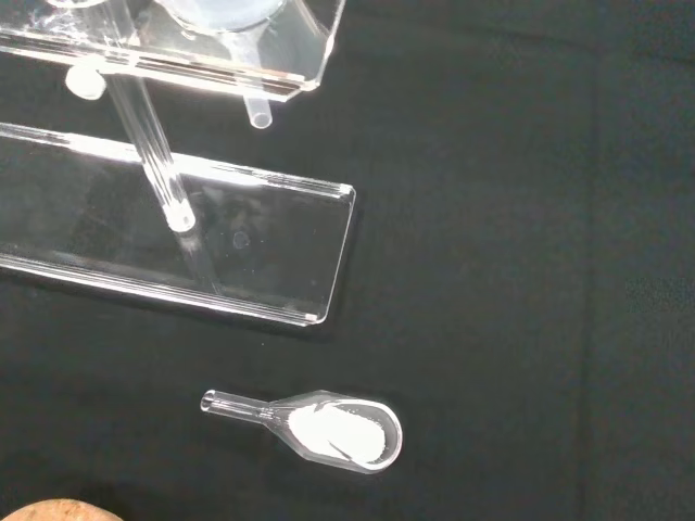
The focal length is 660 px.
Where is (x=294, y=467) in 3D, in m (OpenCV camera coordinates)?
(-0.029, 0.106, 0.343)

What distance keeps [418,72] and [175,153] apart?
0.588ft

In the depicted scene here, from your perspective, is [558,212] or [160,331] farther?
[558,212]

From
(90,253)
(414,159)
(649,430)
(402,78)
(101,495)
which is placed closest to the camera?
(101,495)

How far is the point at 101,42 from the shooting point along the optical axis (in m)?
0.233

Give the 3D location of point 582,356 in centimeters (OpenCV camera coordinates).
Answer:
(13.1, 5.4, 37.6)

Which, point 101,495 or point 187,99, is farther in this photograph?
point 187,99

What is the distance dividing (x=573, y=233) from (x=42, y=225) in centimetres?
32.5

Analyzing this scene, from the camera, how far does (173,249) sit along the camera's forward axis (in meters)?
0.400

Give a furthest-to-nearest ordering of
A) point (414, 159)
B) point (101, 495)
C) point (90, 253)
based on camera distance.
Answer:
1. point (414, 159)
2. point (90, 253)
3. point (101, 495)

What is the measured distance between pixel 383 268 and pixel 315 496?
5.35 inches

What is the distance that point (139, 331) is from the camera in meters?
0.376

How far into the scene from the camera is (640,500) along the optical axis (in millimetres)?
341

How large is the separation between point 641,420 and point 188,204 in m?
0.279

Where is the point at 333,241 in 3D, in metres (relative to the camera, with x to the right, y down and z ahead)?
(-0.010, -0.012, 0.406)

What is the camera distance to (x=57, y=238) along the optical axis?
0.402m

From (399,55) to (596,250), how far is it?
19.7 cm

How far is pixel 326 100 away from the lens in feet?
1.506

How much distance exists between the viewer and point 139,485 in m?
0.338

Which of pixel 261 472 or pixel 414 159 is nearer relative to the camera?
pixel 261 472

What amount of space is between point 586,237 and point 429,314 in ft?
0.372

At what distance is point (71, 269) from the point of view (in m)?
0.393

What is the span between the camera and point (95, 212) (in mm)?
411
